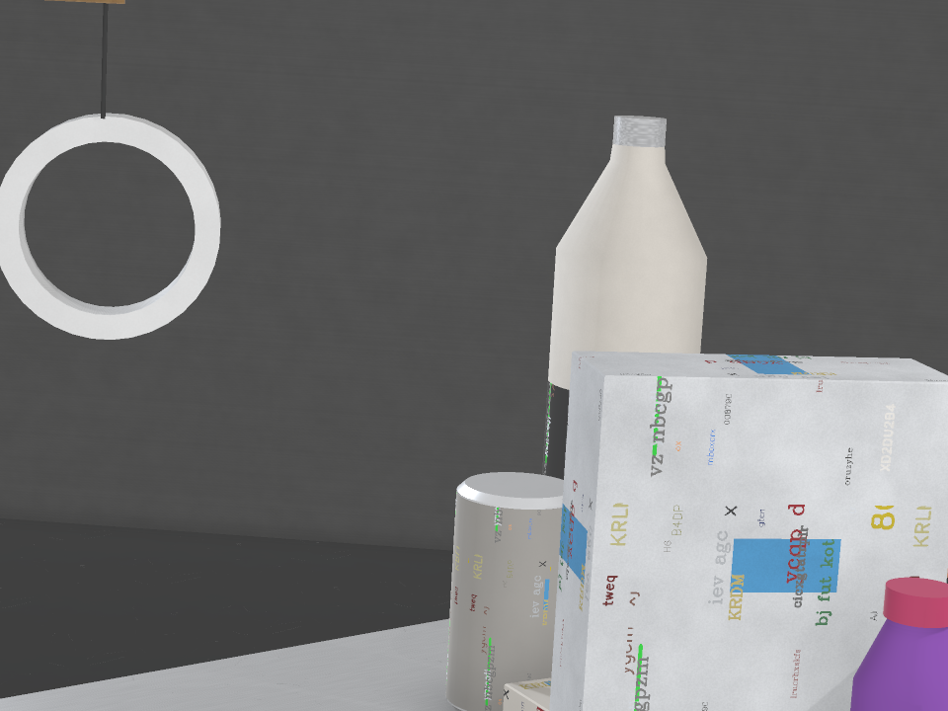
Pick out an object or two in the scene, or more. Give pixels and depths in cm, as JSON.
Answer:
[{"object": "can", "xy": [503, 586], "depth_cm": 106.0}]

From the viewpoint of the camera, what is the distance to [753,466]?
89.0 centimetres

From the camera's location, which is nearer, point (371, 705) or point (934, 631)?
point (934, 631)

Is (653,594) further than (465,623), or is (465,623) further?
(465,623)

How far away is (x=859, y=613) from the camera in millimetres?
911

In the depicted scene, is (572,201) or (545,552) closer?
(545,552)

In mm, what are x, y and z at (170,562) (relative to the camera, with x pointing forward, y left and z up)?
(3964, 586, -399)

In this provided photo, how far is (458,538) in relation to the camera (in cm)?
107.6

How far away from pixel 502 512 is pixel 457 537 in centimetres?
3.6

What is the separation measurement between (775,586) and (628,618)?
6.7 centimetres

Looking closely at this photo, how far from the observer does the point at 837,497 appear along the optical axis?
900 mm

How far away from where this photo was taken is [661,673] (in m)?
0.90

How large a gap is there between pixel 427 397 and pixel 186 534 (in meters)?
0.57

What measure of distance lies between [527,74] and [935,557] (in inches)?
123.75

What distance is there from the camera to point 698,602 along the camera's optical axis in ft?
2.94

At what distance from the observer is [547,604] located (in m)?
1.07

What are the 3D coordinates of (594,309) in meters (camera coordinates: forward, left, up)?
(1.163, -0.068, 0.026)

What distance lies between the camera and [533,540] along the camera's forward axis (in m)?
1.06
